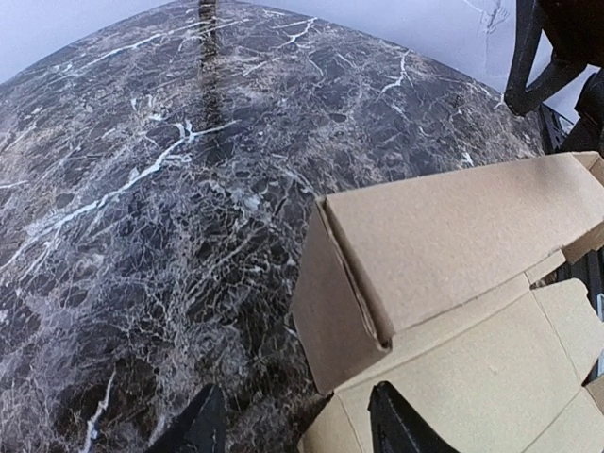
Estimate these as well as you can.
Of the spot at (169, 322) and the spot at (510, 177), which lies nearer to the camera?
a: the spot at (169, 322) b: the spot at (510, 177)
b: the spot at (510, 177)
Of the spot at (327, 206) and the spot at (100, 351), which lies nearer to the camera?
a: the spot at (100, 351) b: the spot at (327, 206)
b: the spot at (327, 206)
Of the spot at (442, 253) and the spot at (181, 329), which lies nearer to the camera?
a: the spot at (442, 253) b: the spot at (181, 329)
a: the spot at (442, 253)
